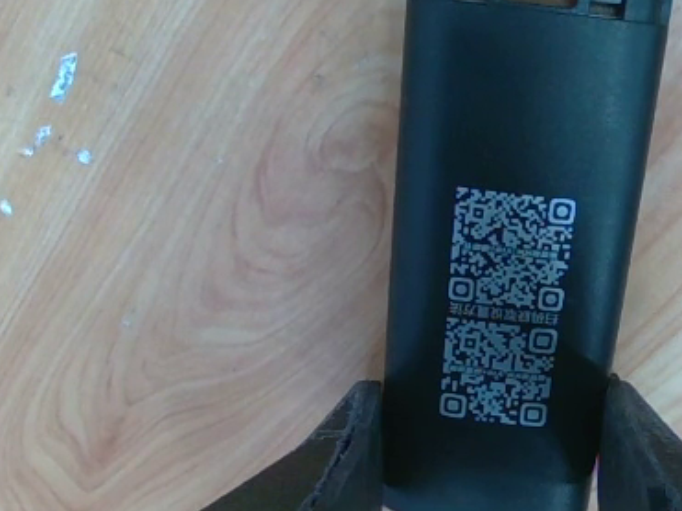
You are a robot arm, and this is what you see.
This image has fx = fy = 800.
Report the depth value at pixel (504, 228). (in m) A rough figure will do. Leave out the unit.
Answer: 0.12
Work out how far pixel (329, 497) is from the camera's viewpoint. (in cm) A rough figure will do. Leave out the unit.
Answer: 9
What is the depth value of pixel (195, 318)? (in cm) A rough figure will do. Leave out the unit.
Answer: 16
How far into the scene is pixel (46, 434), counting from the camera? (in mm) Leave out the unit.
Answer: 170
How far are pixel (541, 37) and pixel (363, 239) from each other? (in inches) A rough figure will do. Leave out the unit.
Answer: 2
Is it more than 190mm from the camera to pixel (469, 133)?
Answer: no
